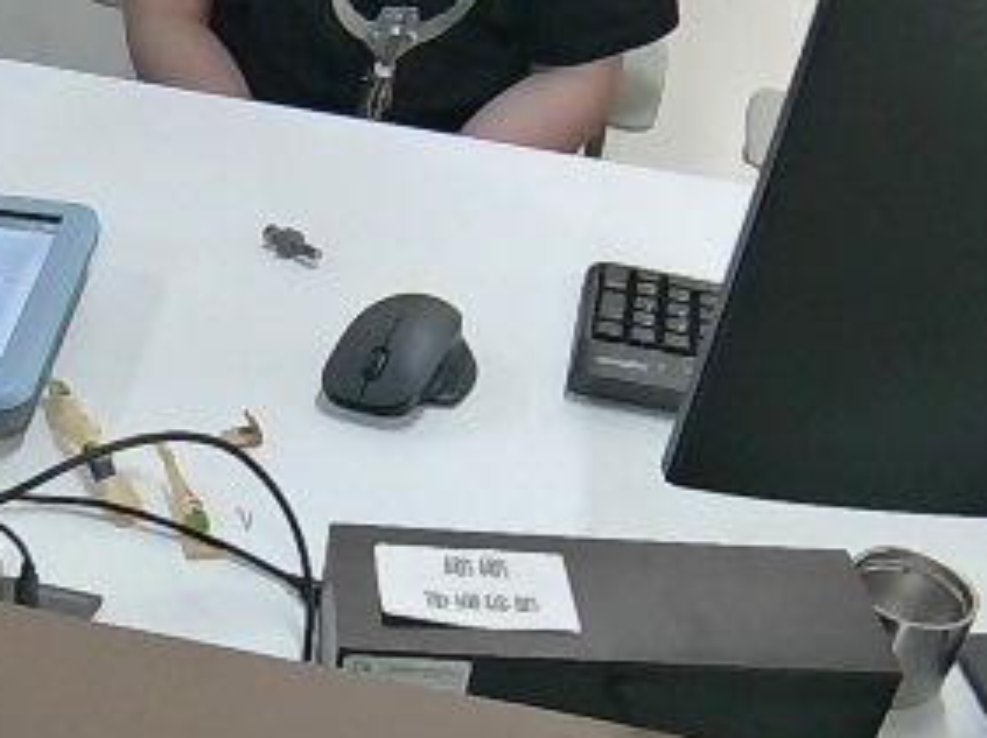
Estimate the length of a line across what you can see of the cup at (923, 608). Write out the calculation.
Actual size ≈ 6.2 cm
Endpoints: (907, 550), (943, 681)
Apparent size = √((943 - 907)² + (681 - 550)²) = 136 px
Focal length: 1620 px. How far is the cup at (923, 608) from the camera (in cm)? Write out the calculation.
Depth = focal length × actual size / apparent size = 1620 × 6.2 / 136 = 73.9 cm
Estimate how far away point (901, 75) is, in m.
0.488
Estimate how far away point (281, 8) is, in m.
1.501
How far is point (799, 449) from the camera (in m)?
0.591
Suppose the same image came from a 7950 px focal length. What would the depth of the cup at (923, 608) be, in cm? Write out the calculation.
Depth = focal length × actual size / apparent size = 7950 × 6.2 / 136 = 362.4 cm
